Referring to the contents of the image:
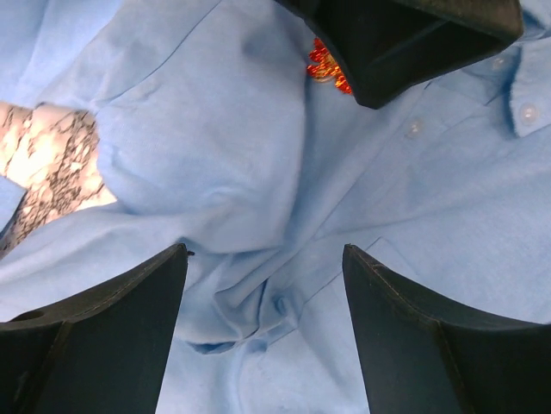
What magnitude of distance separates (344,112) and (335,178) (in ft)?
0.138

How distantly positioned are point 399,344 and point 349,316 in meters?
0.130

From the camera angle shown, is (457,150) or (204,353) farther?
(204,353)

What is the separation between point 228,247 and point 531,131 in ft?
0.608

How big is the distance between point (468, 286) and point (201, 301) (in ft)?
0.522

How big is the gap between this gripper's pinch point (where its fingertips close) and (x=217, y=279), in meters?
0.066

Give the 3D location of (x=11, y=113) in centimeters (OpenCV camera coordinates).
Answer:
(-18.9, -6.9, 23.7)

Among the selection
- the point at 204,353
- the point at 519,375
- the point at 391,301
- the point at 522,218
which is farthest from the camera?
the point at 204,353

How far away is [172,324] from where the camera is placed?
0.131 metres

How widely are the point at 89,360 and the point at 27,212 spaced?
216 mm

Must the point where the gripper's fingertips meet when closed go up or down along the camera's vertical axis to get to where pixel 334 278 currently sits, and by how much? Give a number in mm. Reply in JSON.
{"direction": "down", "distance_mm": 22}

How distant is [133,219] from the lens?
0.205 meters

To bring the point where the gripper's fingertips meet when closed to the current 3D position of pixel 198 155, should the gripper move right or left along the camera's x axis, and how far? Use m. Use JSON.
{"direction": "left", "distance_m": 0.038}

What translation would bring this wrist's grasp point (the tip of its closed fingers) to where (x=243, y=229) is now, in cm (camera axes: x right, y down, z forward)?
(-1.4, -0.8, 5.0)

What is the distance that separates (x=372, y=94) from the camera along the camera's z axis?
15.4 cm

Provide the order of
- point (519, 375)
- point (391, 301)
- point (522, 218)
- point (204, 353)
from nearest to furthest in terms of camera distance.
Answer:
point (519, 375), point (391, 301), point (522, 218), point (204, 353)

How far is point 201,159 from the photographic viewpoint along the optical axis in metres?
0.191

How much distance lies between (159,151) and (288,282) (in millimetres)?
109

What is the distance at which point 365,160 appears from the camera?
0.202m

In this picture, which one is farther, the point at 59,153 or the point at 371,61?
the point at 59,153

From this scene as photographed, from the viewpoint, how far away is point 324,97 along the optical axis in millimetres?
210

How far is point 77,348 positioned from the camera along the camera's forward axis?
0.230 feet

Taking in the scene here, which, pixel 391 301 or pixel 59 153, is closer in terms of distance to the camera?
pixel 391 301

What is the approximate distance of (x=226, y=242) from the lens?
0.656 feet

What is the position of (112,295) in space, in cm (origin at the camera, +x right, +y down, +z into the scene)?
(-4.5, 2.3, 9.0)

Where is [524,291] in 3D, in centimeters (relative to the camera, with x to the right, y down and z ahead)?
(14.2, 4.6, 19.2)

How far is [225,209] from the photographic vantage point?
7.69 inches
